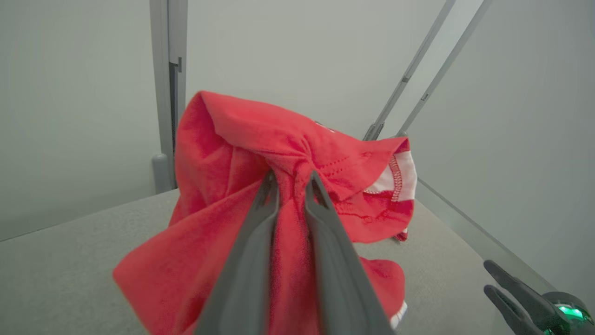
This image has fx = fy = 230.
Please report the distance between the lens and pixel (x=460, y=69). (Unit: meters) It's 0.822 m away.
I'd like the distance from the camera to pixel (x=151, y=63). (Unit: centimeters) Depth: 37.9 cm.
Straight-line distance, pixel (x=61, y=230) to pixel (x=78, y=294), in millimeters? I'd say 113 mm.
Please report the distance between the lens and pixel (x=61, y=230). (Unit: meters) 0.303 m.
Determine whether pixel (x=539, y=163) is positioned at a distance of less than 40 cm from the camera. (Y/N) N
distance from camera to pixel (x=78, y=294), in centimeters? Roughly 24.8 cm from the viewpoint.
